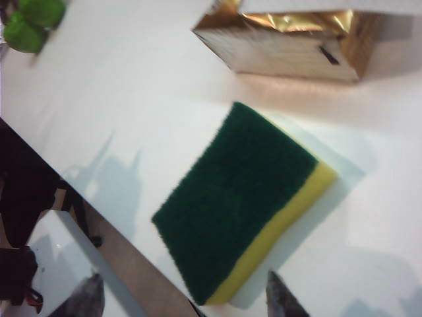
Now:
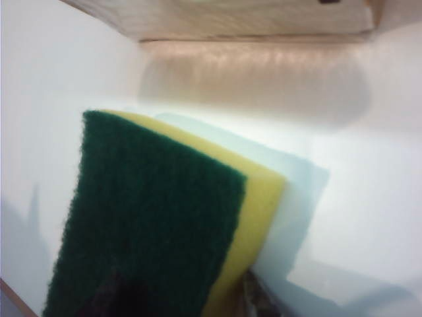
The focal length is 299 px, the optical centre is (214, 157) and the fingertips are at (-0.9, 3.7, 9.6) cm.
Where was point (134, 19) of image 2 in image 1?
[240, 60]
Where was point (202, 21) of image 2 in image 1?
[275, 66]
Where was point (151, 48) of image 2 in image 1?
[243, 77]
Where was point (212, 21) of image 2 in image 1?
[280, 67]
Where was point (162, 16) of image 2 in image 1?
[256, 60]
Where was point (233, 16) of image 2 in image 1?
[292, 65]
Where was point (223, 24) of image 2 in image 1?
[286, 69]
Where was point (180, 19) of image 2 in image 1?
[264, 63]
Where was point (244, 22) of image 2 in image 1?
[297, 69]
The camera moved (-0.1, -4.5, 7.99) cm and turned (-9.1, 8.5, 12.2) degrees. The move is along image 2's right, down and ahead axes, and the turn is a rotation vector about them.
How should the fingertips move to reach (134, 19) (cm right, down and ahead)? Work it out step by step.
In image 1: (240, 60)
Lens distortion: small
Without the rotation = (240, 60) rotated by (9.1, -8.5, -12.2) degrees = (168, 5)
Disparity in x = 168 − 134 = 34 px
Pixels from centre = 168 − 214 = -46 px
Depth = (focal length × move right − pixels from centre × move ahead) ÷ disparity = (299 × (-0.1) − (-46) × 7.99) ÷ 34 = (-29.9 − (-367.54)) ÷ 34 = 337.64 ÷ 34 = 9.9 cm
Right of the camera = (x − centre x) × depth ÷ focal length = (134 − 214) × 9.9 ÷ 299 = -2.6 cm
Down from the camera = (y − centre y) × depth ÷ focal length = (19 − 157) × 9.9 ÷ 299 = -4.6 cm
Offset = (right, down, depth) − fingertips = (-2.6, -4.6, 9.9) − (-0.9, 3.7, 9.6) = (-1.7, -8.3, 0.3) cm
Would closing now pinch that exact spot? no
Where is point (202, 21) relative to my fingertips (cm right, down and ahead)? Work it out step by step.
In image 1: (275, 66)
Lens distortion: small
Without the rotation = (275, 66) rotated by (9.1, -8.5, -12.2) degrees = (206, 6)
Disparity in y = 6 − 21 = -15 px
Pixels from centre = 6 − 157 = -151 px
Depth = (focal length × move down − pixels from centre × move ahead) ÷ disparity = (299 × (-4.5) − (-151) × 7.99) ÷ (-15) = (-1345.5 − (-1206.49)) ÷ (-15) = -139.01 ÷ (-15) = 9.3 cm
Right of the camera = (x − centre x) × depth ÷ focal length = (202 − 214) × 9.3 ÷ 299 = -0.4 cm
Down from the camera = (y − centre y) × depth ÷ focal length = (21 − 157) × 9.3 ÷ 299 = -4.2 cm
Offset = (right, down, depth) − fingertips = (-0.4, -4.2, 9.3) − (-0.9, 3.7, 9.6) = (0.5, -7.9, -0.3) cm
Would closing now pinch that exact spot? no
